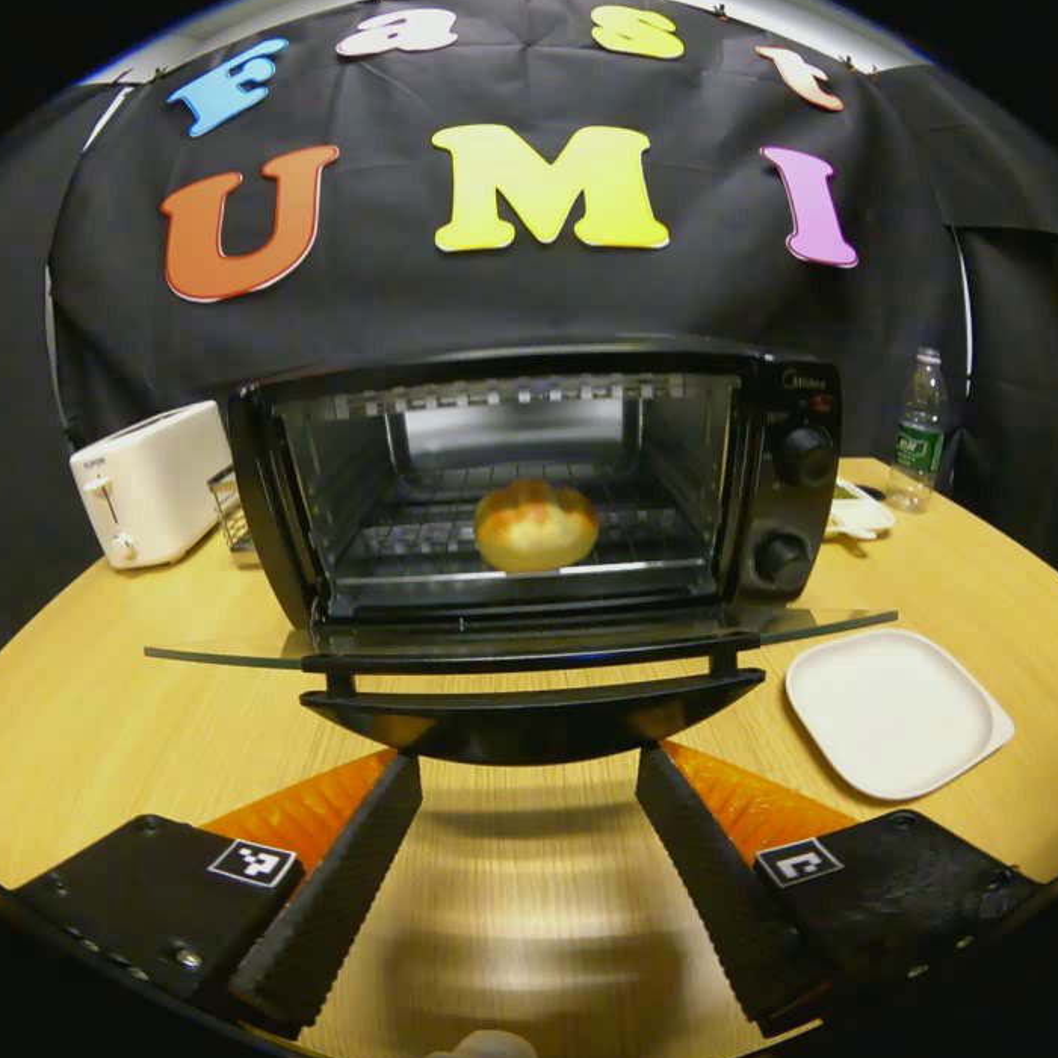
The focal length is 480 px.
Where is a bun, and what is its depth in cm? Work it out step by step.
Position in the image: (532, 517)
Edges: (475, 525), (597, 525)
Apparent span = 597 - 475 = 122 px
Physical span ≈ 7.0 cm
Distance from the camera = focal length * physical span / apparent span = 480 * 7.0 / 122 = 27.5 cm
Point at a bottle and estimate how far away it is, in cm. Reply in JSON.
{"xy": [922, 423], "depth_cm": 37.4}
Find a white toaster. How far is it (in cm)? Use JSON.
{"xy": [142, 472], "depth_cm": 35.0}
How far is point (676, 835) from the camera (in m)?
0.10
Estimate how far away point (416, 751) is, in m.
0.12
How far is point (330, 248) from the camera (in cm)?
49.3
